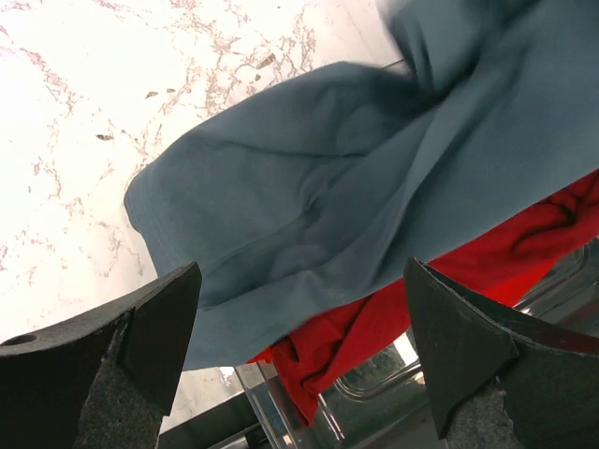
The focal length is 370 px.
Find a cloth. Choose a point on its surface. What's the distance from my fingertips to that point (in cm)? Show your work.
Where the fingertips would meet: pixel (300, 271), depth ≈ 14.9 cm
Cloth: pixel (338, 153), depth ≈ 28.2 cm
Forward = object depth - fingertip depth = 28.2 - 14.9 = 13.3 cm
Right of the fingertips ≈ 2.7 cm
Down from the fingertips ≈ -7.4 cm
Straight-line distance = sqrt(forward^2 + right^2 + down^2) = sqrt(13.3^2 + 2.7^2 + (-7.4)^2) = 15.5 cm
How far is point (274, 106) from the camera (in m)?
0.264
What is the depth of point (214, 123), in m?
0.259
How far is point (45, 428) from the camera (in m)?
0.065
